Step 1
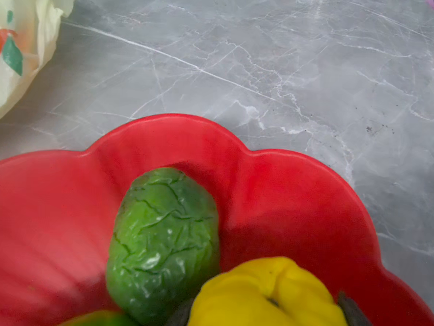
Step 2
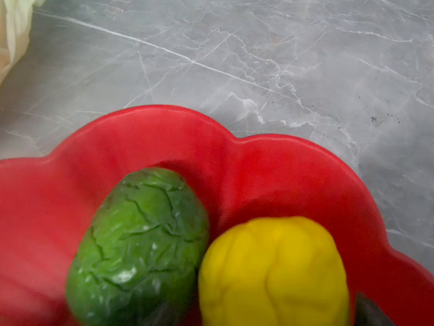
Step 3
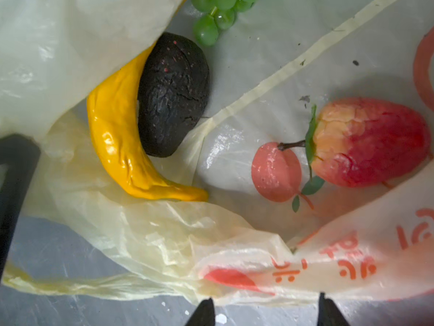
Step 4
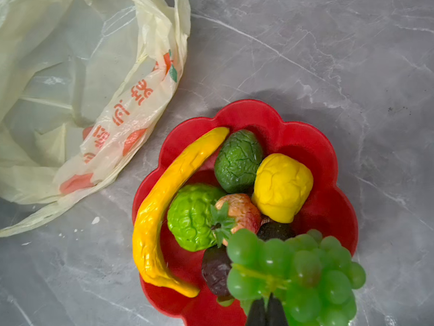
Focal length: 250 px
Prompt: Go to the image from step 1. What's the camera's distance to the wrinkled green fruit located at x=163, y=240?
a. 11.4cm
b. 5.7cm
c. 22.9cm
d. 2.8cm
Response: a

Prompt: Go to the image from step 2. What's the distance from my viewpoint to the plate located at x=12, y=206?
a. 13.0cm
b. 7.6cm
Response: a

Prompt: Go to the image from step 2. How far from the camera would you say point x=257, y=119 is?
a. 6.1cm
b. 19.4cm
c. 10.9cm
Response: b

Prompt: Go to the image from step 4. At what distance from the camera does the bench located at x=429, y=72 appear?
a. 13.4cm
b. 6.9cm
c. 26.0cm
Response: c

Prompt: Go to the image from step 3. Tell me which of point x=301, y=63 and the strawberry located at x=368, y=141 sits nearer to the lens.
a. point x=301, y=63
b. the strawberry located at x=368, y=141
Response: b

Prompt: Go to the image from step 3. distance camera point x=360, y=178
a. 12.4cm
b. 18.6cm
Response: a

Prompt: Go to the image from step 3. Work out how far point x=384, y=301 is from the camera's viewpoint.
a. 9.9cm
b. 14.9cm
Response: b

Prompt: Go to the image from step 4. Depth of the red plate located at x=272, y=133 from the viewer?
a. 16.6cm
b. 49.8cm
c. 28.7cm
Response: c

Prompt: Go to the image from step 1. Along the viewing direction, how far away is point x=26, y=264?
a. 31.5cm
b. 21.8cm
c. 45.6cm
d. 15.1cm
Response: d

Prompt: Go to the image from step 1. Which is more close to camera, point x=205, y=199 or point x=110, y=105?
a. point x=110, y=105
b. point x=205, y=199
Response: b

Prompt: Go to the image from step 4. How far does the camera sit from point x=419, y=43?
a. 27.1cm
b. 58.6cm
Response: a

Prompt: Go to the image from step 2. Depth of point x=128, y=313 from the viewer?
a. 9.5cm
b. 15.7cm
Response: a

